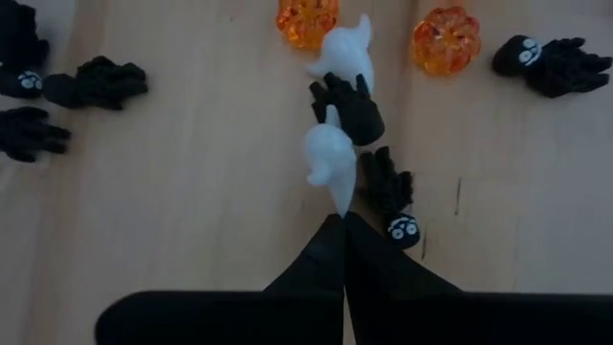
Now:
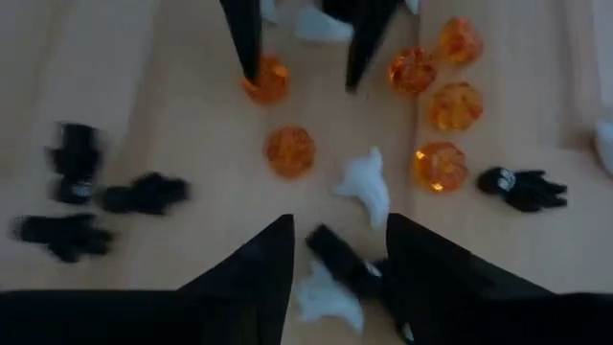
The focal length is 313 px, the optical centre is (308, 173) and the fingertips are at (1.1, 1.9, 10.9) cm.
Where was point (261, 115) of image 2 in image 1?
out of view
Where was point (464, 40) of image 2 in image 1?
out of view
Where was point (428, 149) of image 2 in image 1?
[429, 16]
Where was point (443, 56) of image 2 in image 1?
out of view
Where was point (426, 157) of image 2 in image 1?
[427, 27]
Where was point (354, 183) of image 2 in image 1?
[331, 58]
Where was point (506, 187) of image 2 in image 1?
[527, 59]
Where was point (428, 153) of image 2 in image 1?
[428, 21]
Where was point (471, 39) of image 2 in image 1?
out of view
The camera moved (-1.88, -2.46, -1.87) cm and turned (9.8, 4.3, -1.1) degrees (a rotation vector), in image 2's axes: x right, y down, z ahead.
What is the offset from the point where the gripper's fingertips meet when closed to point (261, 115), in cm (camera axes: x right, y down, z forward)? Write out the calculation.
Match in image 1: out of view, so can't triangulate
Estimated depth ≈ 15.3 cm
Right of the camera = (x − centre x) × depth / focal length = (261 − 308) × 15.3 / 313 = -2.3 cm
Down from the camera = (y − centre y) × depth / focal length = (115 − 173) × 15.3 / 313 = -2.8 cm
From the fingertips = (right, down, depth) − fingertips = (-2.3, -2.8, 15.3) − (1.1, 1.9, 10.9) = (-3.4, -4.7, 4.4) cm
Is that point where the fingertips would close? no
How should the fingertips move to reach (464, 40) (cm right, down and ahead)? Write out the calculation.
Match in image 1: out of view, so can't triangulate
Estimated depth ≈ 15.3 cm
Right of the camera = (x − centre x) × depth / focal length = (464 − 308) × 15.3 / 313 = 7.6 cm
Down from the camera = (y − centre y) × depth / focal length = (40 − 173) × 15.3 / 313 = -6.5 cm
From the fingertips = (right, down, depth) − fingertips = (7.6, -6.5, 15.3) − (1.1, 1.9, 10.9) = (6.5, -8.4, 4.4) cm
Is that point where the fingertips would close? no
